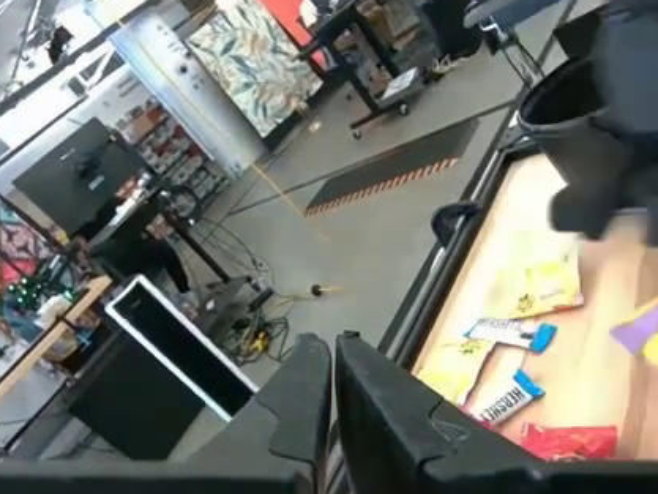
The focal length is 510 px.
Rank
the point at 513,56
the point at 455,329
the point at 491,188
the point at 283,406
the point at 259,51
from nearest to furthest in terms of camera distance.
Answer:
1. the point at 283,406
2. the point at 455,329
3. the point at 491,188
4. the point at 513,56
5. the point at 259,51

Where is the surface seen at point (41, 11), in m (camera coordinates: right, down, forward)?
(-2.624, -2.150, 4.502)

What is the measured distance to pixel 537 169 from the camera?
75.0 centimetres

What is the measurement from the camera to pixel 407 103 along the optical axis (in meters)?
4.439

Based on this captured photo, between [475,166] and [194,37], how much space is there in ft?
13.032

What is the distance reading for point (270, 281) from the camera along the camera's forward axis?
3432 millimetres

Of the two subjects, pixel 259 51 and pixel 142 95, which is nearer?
pixel 142 95

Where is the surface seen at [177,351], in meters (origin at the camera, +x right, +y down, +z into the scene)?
(-0.517, 0.354, 1.687)

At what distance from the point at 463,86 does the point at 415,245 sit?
186.4 centimetres

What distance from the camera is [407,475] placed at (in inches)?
2.39

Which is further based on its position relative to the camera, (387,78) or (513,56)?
(387,78)

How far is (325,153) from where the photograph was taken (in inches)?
192.77

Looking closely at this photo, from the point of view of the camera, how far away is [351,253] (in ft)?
9.841

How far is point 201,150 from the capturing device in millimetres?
5522

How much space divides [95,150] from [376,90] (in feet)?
8.875

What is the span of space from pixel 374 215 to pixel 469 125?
2.739 ft

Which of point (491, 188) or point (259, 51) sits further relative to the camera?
point (259, 51)

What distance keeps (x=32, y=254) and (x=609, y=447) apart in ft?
11.907

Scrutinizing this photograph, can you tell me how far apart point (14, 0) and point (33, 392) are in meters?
3.516

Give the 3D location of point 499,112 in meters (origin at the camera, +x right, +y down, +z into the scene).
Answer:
(1.006, -0.798, 3.170)

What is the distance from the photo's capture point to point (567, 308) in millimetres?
521

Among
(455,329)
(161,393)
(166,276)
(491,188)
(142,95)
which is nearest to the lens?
(455,329)

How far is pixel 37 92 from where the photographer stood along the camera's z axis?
14.788 ft
